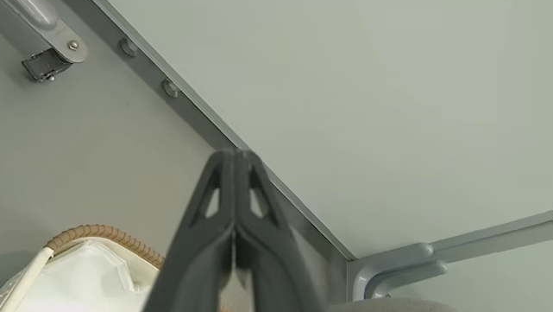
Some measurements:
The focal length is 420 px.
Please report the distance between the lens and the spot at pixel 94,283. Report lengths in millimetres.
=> The camera is 418 mm from the spot at pixel 94,283.
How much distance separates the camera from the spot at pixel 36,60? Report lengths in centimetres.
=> About 50 cm.
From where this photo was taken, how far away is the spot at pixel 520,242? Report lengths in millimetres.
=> Close to 854 mm.
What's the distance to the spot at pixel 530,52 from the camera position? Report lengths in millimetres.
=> I'd say 594 mm.
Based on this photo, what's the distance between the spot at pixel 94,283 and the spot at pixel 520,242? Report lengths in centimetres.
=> 78 cm or so.
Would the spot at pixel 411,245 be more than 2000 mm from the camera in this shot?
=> No.
